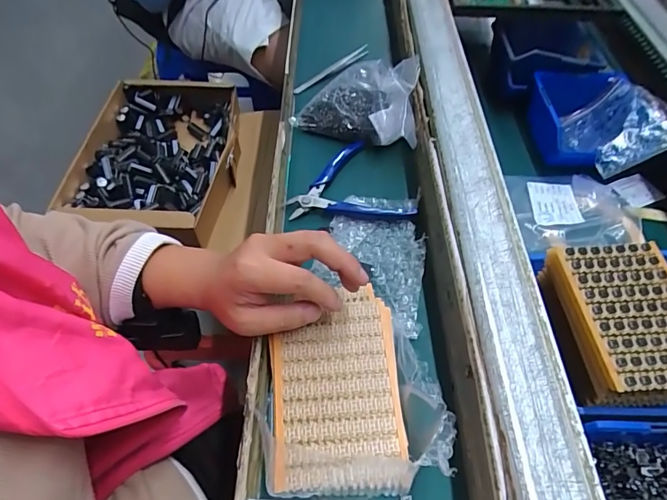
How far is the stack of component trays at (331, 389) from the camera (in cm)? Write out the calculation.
Opposite edges: (341, 288), (347, 493)
True size: about 14.7 cm
Size in the image = sqrt((347 - 341)^2 + (493 - 288)^2) = 205 px
Focal length: about 450 px
Distance = focal length * true size / size in the image = 450 * 14.7 / 205 = 32.3 cm
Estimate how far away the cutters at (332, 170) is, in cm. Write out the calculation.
Opposite edges: (285, 203), (418, 204)
True size: about 12.9 cm
Size in the image = sqrt((418 - 285)^2 + (204 - 203)^2) = 133 px
Distance = focal length * true size / size in the image = 450 * 12.9 / 133 = 43.6 cm
